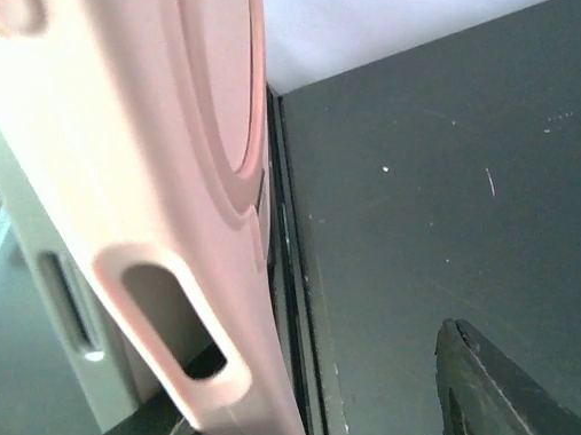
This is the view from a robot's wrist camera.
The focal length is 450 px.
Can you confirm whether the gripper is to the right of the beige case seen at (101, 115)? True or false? True
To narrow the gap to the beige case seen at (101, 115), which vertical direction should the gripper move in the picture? Up
